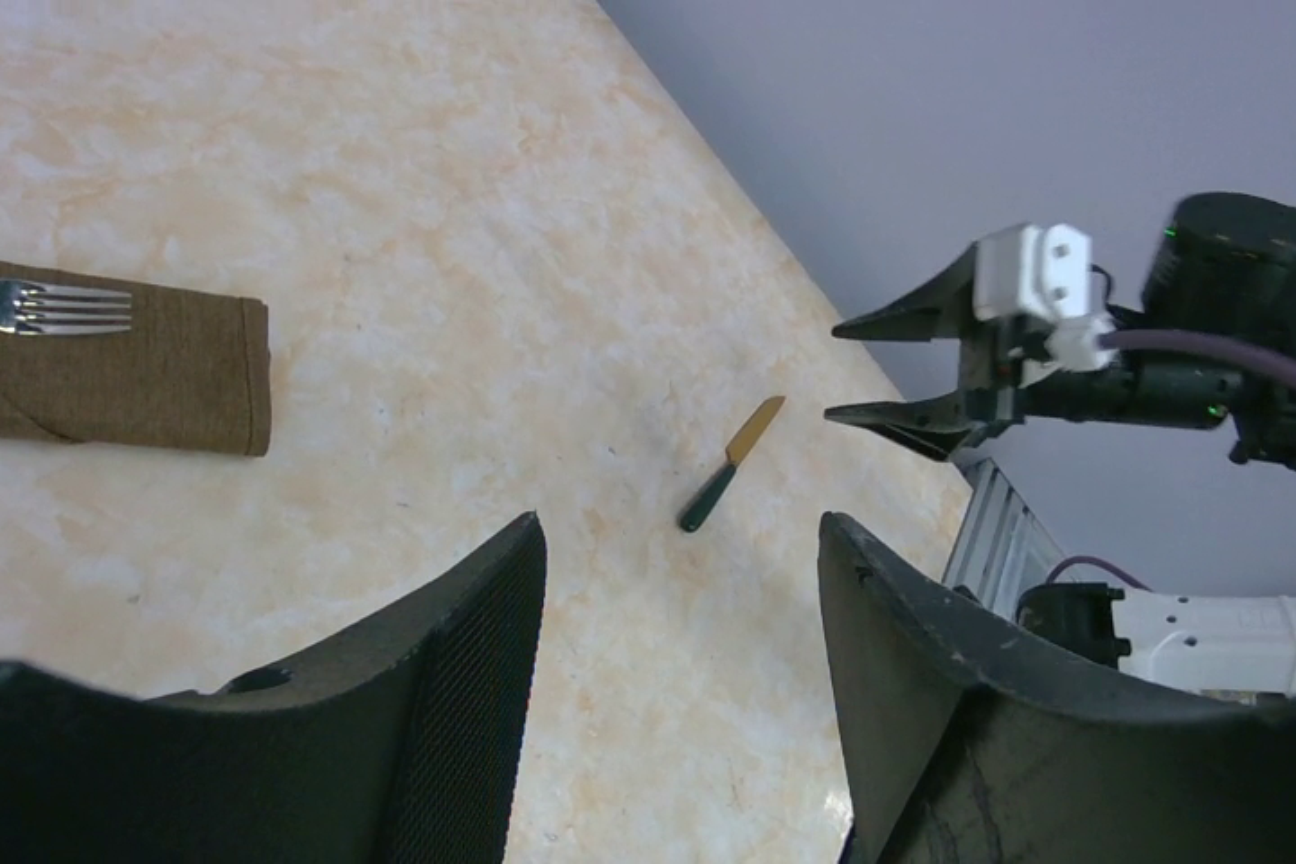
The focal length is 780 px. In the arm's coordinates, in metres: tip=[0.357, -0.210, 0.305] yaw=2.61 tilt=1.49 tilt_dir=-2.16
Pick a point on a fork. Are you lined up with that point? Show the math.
Fork: at (20, 306)
Spot straight below the gripper: (301, 775)
Error right in the picture ≈ -0.168 m
Error up in the picture ≈ 0.161 m
Picture right, in the arm's axes = (cos(yaw), sin(yaw)) = (cos(2.61), sin(2.61)) = (-0.862, 0.507)
Picture up, in the arm's axes = (-sin(yaw), cos(yaw)) = (-0.507, -0.862)
Move = error right × picture right + error up × picture up = -0.168 × (-0.862, 0.507) + 0.161 × (-0.507, -0.862) = (0.063, -0.224) m
New position = tip + move = (0.357, -0.210) + (0.063, -0.224) = (0.420, -0.434) m
Length of the move = √(0.063² + (-0.224)²) = 0.233 m
Lined up (within 0.02 m)? 0.233 ≥ 0.02, so no
